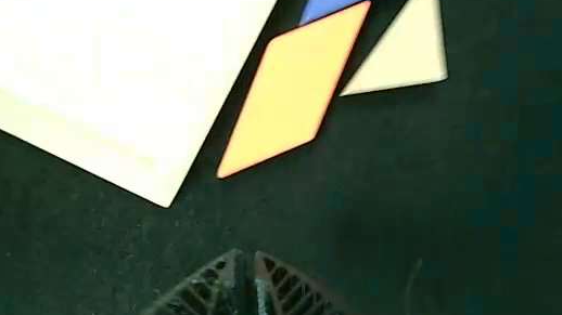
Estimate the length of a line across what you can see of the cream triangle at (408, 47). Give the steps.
True size ≈ 2.7 cm
Edges: (386, 32), (447, 76)
Size in the image = √((447 - 386)² + (76 - 32)²) = 75 px
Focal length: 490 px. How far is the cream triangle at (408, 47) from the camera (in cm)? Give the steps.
Depth = focal length × true size / size in the image = 490 × 2.7 / 75 = 17.6 cm
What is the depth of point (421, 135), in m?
0.182
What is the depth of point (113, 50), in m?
0.160
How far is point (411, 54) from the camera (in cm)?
17.1
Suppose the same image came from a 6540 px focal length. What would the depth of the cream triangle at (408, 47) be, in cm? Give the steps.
Depth = focal length × true size / size in the image = 6540 × 2.7 / 75 = 235.4 cm
